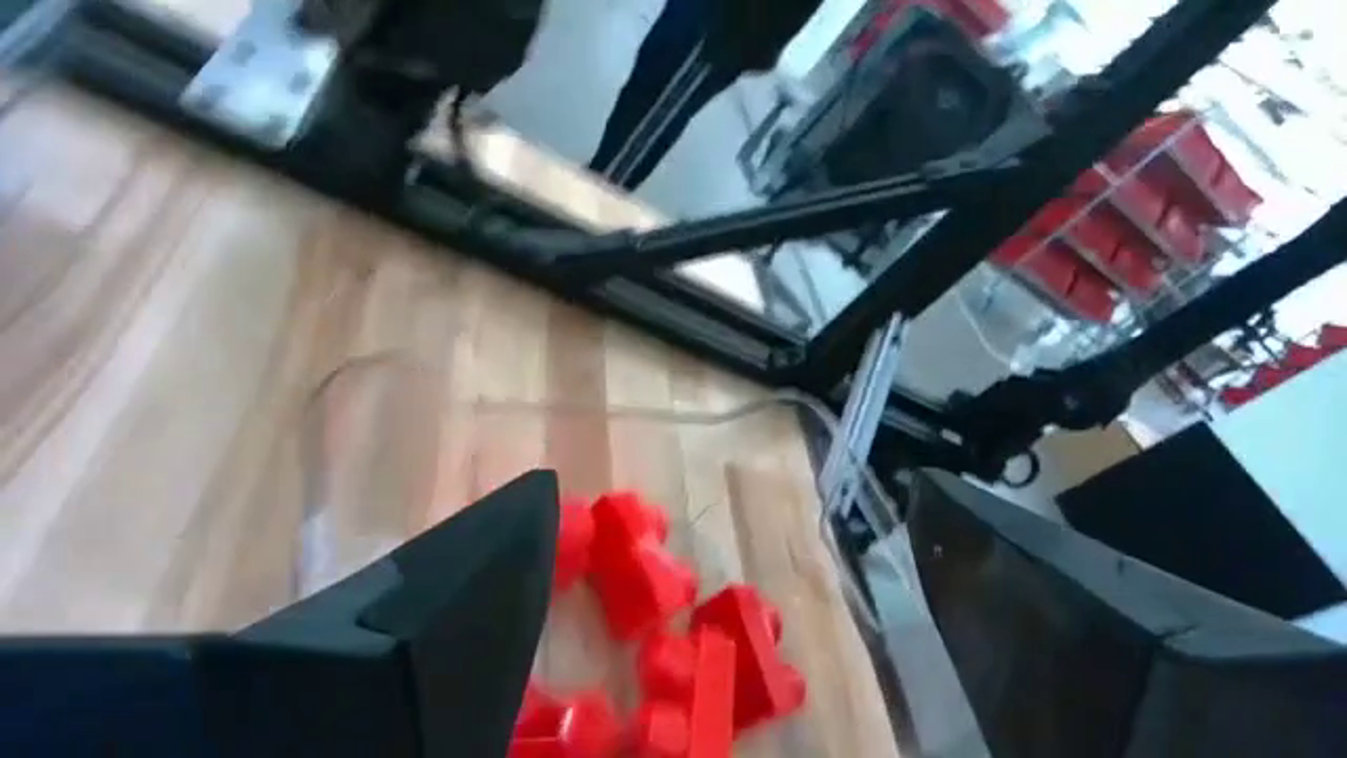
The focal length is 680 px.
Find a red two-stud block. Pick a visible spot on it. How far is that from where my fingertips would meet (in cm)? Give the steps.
Where the fingertips would meet: pixel (741, 504), depth ≈ 11.0 cm
Red two-stud block: pixel (642, 582), depth ≈ 30.8 cm
Ahead = object depth - fingertip depth = 30.8 - 11.0 = 19.8 cm
Right of the fingertips ≈ -2.6 cm
Down from the fingertips ≈ 7.0 cm
Total distance = √(ahead² + right² + down²) = √(19.8² + (-2.6)² + 7.0²) = 21.2 cm
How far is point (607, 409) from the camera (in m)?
0.421
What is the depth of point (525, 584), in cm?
8.7
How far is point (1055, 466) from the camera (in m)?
3.502
